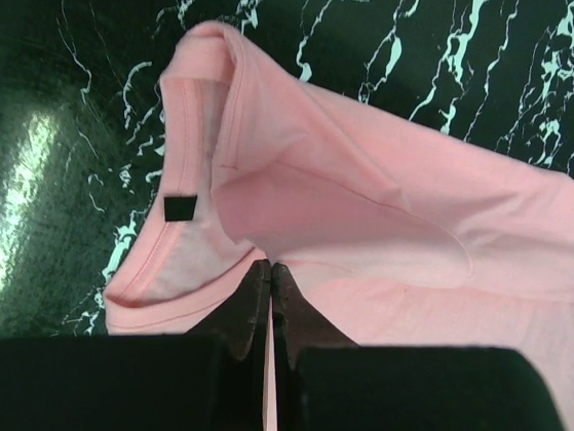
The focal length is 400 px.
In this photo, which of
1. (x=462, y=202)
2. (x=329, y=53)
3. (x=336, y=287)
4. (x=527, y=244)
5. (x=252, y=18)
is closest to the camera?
(x=252, y=18)

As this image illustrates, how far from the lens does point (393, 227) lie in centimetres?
30.2

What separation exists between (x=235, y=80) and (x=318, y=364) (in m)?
0.21

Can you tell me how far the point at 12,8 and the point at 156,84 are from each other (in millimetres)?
77

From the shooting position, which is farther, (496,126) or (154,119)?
(496,126)

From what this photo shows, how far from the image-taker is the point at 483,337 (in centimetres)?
39.0

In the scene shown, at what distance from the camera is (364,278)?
31.1 centimetres

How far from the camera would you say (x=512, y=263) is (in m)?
0.37

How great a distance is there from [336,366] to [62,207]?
0.24 metres

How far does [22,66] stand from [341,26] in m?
0.19

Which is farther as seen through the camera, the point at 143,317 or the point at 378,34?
the point at 378,34

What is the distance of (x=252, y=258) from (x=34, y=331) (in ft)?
0.47

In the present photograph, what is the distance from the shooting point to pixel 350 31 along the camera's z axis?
0.891 ft

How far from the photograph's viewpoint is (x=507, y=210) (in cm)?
35.1

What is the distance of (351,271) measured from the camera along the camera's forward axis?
29.9cm

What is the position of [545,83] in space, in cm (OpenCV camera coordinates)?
(22.3, -11.4, 34.8)

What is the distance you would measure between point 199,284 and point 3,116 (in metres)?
0.15

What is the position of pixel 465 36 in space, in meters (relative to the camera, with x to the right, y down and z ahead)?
(0.136, -0.136, 0.307)

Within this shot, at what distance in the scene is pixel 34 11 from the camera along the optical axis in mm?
205

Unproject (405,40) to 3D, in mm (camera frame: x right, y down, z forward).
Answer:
(84, -125, 288)

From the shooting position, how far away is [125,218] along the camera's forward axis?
24.4 centimetres

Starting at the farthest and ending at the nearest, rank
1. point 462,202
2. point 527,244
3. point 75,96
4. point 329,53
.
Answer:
1. point 527,244
2. point 462,202
3. point 329,53
4. point 75,96

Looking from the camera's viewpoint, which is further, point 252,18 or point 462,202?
point 462,202
